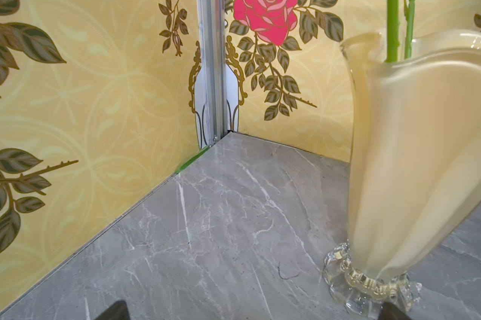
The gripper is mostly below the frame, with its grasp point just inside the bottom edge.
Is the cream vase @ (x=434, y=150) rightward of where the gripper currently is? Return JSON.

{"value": true}

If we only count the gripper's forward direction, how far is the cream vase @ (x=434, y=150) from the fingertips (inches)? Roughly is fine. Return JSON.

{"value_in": 3}

